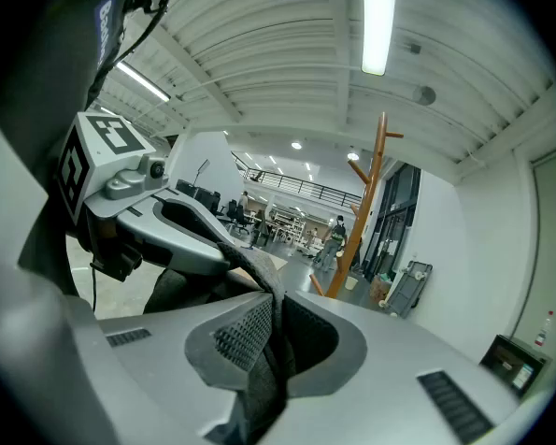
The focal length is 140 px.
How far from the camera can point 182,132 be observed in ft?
10.161

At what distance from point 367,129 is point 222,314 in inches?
99.64

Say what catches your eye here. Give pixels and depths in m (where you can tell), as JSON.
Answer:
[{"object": "distant coat rack", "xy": [359, 222], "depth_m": 0.379}, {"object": "grey strap", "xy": [260, 360]}]

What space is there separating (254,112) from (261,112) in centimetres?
15.0

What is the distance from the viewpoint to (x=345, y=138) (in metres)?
1.838

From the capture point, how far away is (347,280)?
3.005 m

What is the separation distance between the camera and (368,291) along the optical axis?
10.055 ft

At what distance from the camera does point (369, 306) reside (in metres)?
2.243

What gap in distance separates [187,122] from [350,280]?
5.896m

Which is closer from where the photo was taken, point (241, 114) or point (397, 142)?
point (397, 142)

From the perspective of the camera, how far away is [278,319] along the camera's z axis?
0.095 metres

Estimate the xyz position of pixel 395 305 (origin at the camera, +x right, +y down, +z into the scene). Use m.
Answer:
(1.958, 1.375, 1.718)

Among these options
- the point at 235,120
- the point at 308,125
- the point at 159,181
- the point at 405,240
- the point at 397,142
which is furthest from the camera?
the point at 405,240

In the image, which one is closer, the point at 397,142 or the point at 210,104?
the point at 397,142

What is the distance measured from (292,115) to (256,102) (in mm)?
659

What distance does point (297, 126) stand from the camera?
6.655 feet

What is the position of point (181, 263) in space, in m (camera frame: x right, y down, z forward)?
(-0.079, 0.033, 0.101)

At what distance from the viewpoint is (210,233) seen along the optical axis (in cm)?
13.9
